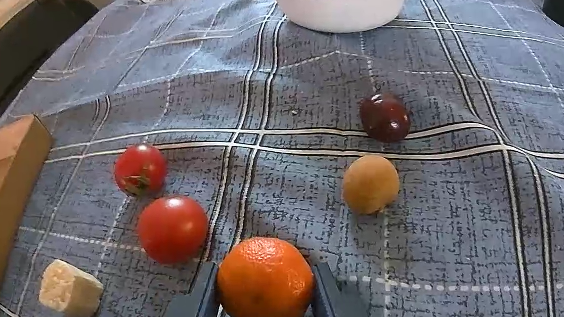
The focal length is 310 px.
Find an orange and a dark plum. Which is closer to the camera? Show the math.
Orange: at (265, 283), depth ~ 10.1 cm
Dark plum: at (384, 117), depth ~ 15.1 cm
Compare the depths: 10.1 < 15.1
Closer to the camera: orange
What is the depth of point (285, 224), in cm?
14.7
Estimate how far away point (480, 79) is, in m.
0.170
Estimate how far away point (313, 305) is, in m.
0.106
